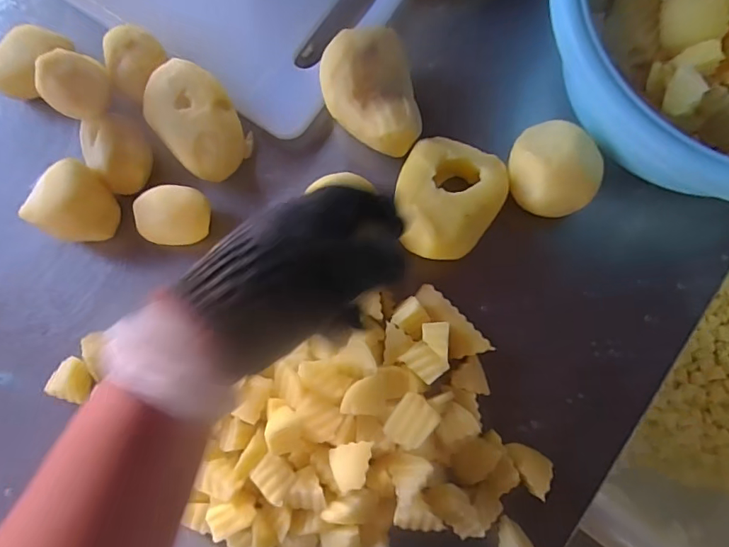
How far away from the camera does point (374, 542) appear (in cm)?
32.4

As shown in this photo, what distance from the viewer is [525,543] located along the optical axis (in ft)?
1.107

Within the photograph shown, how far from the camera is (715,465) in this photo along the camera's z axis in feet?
3.248

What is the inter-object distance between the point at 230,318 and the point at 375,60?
10.61 inches

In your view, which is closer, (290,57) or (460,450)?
(460,450)

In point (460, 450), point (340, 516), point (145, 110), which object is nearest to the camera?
point (340, 516)

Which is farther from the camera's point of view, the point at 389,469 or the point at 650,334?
the point at 650,334

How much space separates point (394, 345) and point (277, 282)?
0.588 ft

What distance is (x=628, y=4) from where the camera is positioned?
0.332 meters

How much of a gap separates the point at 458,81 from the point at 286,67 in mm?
152

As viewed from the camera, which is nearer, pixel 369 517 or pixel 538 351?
pixel 369 517

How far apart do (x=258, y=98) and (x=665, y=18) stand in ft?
1.028

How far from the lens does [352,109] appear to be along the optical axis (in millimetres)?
368

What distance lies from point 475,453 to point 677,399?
34.52 inches

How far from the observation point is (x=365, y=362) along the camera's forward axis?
330 mm

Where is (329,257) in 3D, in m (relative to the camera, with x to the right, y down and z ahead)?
(-0.015, -0.007, 0.203)

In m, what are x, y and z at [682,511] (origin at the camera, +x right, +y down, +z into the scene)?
(0.639, 0.479, 0.953)

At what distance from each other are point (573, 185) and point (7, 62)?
47.8 cm

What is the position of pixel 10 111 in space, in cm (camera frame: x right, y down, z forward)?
(-32.4, -14.8, 43.4)

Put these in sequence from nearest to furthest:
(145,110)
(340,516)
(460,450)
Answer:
1. (340,516)
2. (460,450)
3. (145,110)

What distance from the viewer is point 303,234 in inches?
7.81

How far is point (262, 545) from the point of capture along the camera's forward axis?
326 mm

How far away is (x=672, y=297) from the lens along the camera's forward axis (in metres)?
0.375
